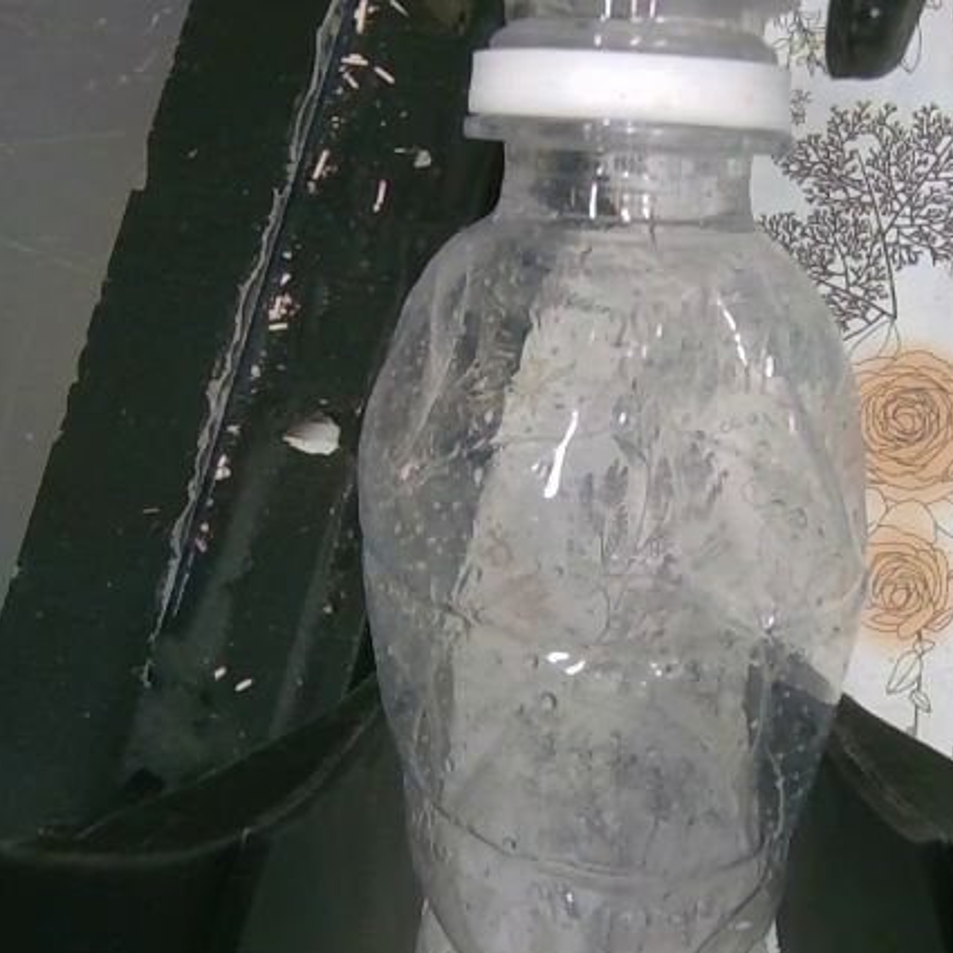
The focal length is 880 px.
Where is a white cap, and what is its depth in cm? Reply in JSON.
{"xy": [537, 84], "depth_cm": 7.7}
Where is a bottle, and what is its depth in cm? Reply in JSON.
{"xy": [613, 449], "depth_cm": 8.0}
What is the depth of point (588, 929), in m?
0.089
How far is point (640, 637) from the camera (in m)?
0.080
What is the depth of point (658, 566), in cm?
7.9
